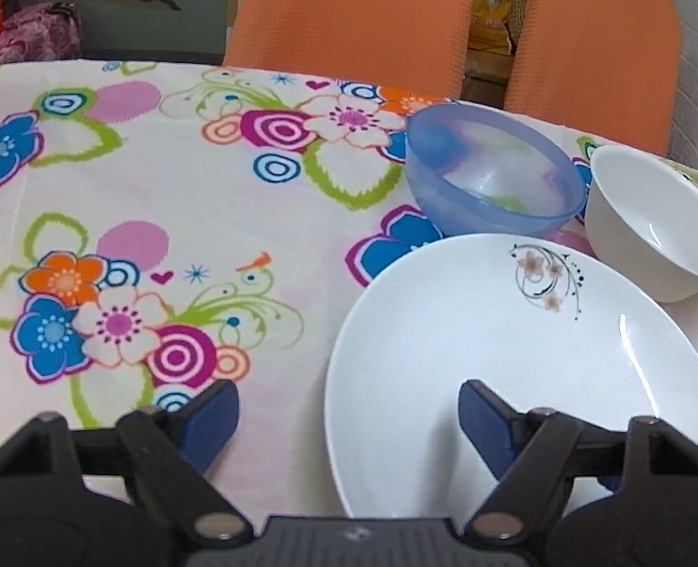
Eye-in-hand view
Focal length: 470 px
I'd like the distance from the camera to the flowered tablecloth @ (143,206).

22.2 centimetres.

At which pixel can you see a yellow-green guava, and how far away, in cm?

I don't see the yellow-green guava anywhere in the frame.

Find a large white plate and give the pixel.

(506,334)

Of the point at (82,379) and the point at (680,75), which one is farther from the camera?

The point at (680,75).

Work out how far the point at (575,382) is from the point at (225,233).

17.6 centimetres.

